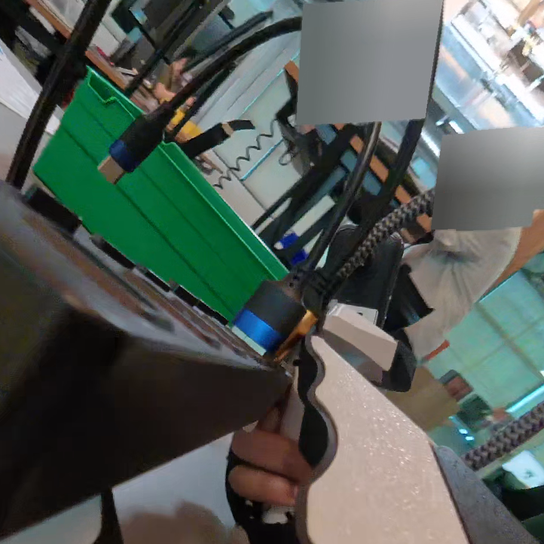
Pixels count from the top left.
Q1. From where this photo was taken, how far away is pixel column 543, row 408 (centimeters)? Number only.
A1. 14.7

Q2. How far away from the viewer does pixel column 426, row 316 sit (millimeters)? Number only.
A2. 2183

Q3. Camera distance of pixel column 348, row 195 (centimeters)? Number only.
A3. 18.1

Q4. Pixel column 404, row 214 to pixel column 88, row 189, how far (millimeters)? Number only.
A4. 328

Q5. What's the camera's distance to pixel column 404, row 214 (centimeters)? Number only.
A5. 21.7

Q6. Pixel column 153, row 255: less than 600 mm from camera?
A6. yes

